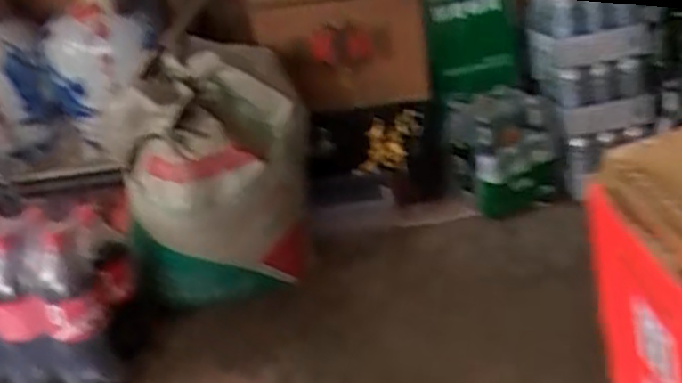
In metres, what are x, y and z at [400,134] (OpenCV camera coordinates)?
(0.125, -0.122, 1.475)

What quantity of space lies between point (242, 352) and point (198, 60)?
0.545 metres

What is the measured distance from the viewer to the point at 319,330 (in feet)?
4.091

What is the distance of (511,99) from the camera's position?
129.8cm

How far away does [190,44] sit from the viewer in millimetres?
1264

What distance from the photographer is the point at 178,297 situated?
4.405 ft

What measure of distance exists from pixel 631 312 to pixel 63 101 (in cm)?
134.1

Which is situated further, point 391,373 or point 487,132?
point 487,132

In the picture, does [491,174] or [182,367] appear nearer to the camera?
[182,367]

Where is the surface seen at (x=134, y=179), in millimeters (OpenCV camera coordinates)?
(-370, -22, 1251)

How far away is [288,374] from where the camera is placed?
118.5cm

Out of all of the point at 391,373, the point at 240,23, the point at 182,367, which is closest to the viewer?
the point at 391,373

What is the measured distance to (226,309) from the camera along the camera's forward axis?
133.1cm

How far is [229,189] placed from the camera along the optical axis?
1.141m

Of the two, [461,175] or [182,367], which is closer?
[182,367]

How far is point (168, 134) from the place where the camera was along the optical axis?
119.3cm

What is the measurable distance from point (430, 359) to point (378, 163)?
50.1cm

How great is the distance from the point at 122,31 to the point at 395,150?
0.618 metres

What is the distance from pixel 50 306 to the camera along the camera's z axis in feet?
3.610

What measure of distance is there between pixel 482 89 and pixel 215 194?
51.0 cm

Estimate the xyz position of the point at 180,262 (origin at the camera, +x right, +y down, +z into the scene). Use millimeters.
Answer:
(-313, 138, 1356)

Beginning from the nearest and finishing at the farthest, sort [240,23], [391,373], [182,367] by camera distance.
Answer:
[391,373], [182,367], [240,23]

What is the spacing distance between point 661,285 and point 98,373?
110.6 cm
